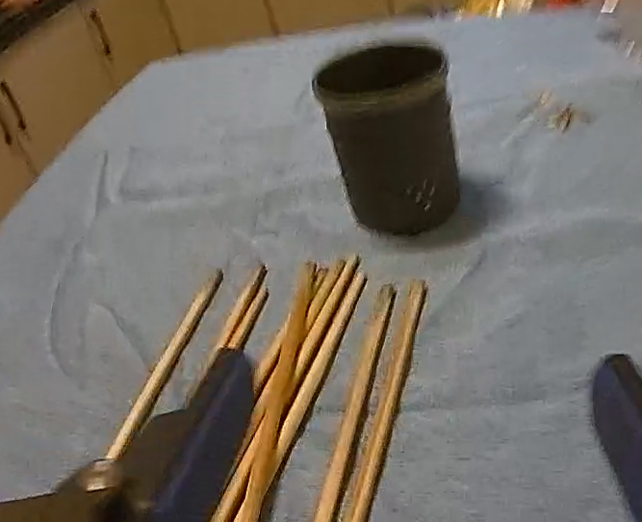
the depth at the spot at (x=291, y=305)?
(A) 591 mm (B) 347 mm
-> B
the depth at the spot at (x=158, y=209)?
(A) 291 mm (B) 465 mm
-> B
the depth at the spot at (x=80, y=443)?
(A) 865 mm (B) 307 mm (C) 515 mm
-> B
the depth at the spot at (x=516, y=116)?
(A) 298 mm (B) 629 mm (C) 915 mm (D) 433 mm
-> D
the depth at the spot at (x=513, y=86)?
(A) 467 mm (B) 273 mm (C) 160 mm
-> A
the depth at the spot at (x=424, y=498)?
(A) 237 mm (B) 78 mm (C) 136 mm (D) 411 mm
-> A
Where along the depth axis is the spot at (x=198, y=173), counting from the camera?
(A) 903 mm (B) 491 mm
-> B
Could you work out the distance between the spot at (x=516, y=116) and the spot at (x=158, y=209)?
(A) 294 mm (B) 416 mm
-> A
